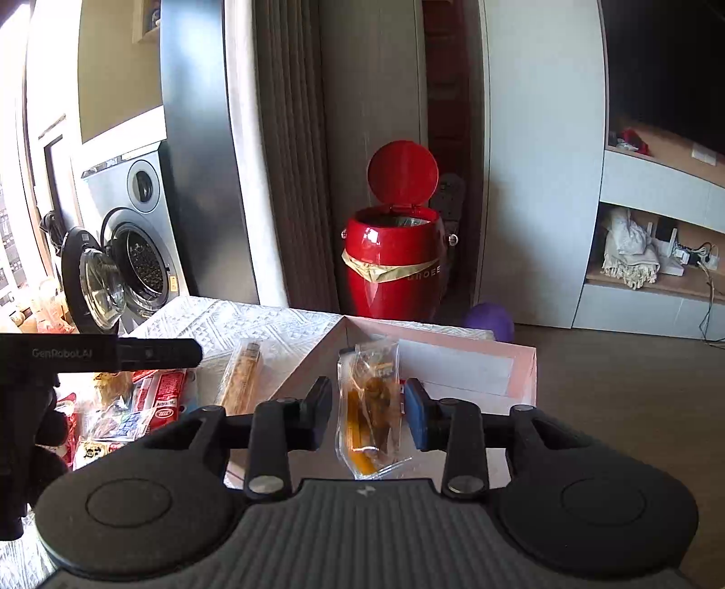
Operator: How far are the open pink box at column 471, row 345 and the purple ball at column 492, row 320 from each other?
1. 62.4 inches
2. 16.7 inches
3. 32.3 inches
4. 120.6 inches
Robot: 3. 32.3 inches
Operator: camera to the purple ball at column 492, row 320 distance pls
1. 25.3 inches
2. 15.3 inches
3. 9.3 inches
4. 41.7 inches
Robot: 4. 41.7 inches
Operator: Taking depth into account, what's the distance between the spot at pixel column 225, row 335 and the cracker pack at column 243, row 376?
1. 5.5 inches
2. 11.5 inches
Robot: 1. 5.5 inches
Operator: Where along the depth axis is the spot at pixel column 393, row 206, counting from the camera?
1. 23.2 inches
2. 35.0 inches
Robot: 2. 35.0 inches
